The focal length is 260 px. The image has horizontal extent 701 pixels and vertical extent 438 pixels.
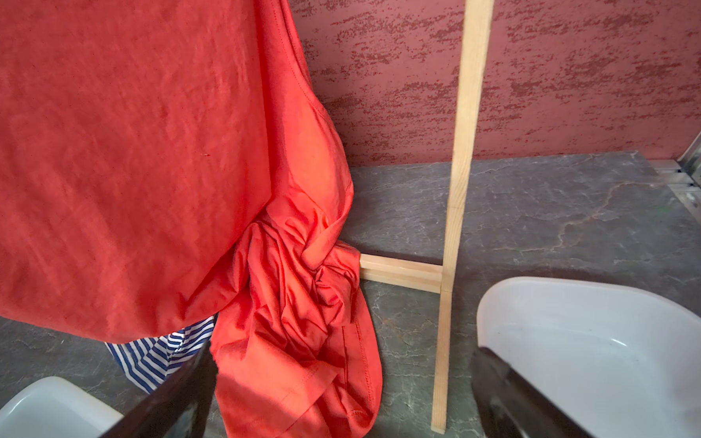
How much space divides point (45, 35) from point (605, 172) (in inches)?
24.50

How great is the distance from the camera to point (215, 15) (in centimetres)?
22.3

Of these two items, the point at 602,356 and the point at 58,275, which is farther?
the point at 602,356

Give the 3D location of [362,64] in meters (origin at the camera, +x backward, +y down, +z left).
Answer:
(-0.417, -0.228, -0.018)

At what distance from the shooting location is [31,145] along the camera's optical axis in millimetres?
163

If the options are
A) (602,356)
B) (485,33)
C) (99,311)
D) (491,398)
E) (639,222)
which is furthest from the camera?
(639,222)

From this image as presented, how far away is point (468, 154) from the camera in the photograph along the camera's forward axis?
0.18 meters

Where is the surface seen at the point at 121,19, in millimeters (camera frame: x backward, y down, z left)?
(-178, -132, 163)

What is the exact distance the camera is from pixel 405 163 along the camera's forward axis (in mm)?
535

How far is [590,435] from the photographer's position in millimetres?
59

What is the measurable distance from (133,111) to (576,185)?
54.5cm

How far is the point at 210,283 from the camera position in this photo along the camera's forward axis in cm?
30.6

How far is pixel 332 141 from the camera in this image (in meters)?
0.33

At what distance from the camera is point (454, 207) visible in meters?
0.22

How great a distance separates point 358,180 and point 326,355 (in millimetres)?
305

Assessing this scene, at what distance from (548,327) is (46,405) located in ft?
1.62

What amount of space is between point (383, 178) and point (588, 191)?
303 millimetres

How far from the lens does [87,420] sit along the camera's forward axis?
21.7cm

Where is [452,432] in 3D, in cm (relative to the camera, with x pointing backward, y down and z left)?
(-25.0, 18.3, -9.3)

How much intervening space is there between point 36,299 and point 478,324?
35.7 cm

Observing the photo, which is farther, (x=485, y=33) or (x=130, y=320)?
(x=130, y=320)

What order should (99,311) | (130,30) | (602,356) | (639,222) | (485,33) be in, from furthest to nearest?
1. (639,222)
2. (602,356)
3. (99,311)
4. (130,30)
5. (485,33)

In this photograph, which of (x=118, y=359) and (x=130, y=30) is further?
(x=118, y=359)
